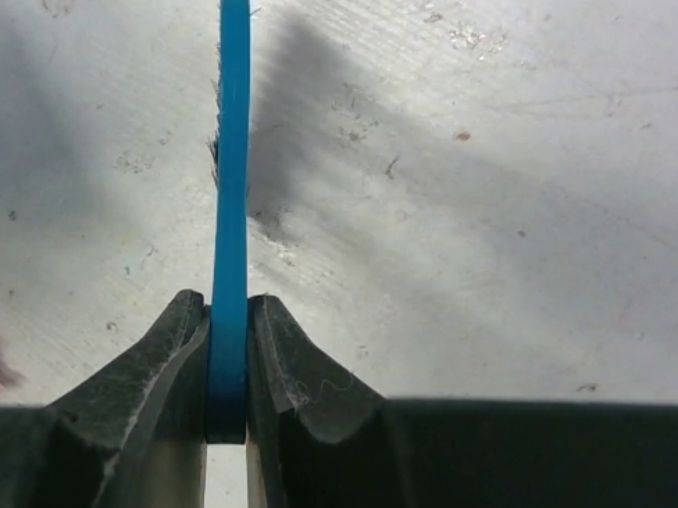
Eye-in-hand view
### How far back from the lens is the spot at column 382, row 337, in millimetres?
261 millimetres.

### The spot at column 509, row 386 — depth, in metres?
0.254 metres.

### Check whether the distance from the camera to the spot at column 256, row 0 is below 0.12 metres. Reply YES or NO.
NO.

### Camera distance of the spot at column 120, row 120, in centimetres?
26.6 centimetres.

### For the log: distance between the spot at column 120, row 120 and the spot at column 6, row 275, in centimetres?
11.0 centimetres.

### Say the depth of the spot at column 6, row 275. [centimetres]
29.7 centimetres.

